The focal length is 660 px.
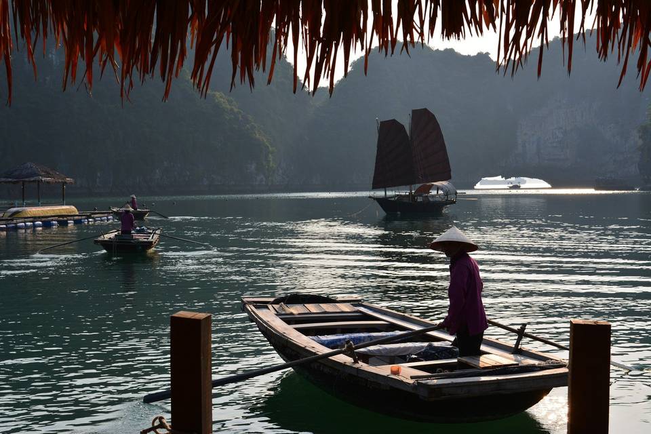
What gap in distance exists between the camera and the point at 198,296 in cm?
1762

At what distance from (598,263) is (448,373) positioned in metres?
20.2

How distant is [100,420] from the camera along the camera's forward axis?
8.12 metres

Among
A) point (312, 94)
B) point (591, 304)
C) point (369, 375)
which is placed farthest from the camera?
point (591, 304)

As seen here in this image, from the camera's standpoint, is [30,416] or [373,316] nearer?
[30,416]

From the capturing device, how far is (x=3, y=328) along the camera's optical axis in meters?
13.4

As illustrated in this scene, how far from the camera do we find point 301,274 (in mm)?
22219

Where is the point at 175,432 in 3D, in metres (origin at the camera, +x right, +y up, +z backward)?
(-1.08, -1.54, -4.70)

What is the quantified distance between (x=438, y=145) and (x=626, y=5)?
55.7 m

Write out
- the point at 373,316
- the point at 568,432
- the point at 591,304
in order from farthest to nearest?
the point at 591,304
the point at 373,316
the point at 568,432

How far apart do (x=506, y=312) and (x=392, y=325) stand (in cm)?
652

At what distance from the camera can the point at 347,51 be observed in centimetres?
339

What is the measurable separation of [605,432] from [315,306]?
6291 mm

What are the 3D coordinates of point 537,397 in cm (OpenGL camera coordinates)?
(214, -182, -663)

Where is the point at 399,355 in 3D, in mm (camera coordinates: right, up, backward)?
(933, -1743, -8242)

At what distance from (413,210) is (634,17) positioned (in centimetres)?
5592

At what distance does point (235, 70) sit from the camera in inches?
135

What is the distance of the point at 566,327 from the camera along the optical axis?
537 inches

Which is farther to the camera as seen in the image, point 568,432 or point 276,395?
point 276,395

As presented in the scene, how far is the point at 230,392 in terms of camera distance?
923 centimetres

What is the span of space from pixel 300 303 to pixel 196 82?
310 inches

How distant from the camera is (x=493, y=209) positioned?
70938mm
